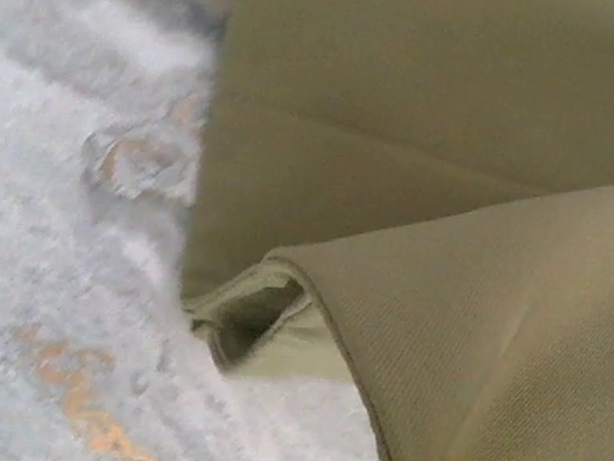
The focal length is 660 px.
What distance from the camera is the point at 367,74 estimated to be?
220 millimetres

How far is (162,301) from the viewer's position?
207 mm

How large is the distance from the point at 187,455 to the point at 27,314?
0.064 m

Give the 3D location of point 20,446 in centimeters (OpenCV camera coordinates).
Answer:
(-8.2, 6.3, 19.9)

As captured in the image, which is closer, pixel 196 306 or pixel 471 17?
pixel 196 306

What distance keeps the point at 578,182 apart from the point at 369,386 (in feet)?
0.596

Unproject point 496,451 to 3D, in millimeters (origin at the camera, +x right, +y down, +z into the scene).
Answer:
(39, 45, 128)

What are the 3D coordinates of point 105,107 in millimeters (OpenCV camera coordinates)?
(-57, -35, 201)

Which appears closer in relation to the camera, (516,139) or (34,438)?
(34,438)

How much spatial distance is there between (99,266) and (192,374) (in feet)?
0.142

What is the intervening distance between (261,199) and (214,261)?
2.4cm

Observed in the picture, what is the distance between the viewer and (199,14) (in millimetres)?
206

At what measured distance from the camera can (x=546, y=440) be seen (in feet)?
0.428

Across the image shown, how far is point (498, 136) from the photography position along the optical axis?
0.756ft

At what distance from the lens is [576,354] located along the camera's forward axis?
0.445 feet

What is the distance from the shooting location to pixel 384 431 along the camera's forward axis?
3.24 inches

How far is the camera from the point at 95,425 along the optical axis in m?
0.204

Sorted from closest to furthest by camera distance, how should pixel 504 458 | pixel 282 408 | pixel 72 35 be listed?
1. pixel 504 458
2. pixel 72 35
3. pixel 282 408

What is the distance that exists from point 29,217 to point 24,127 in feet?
0.082

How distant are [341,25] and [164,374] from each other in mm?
125

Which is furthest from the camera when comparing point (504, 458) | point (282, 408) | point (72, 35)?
point (282, 408)

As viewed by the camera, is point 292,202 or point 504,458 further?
point 292,202

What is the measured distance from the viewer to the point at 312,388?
221mm
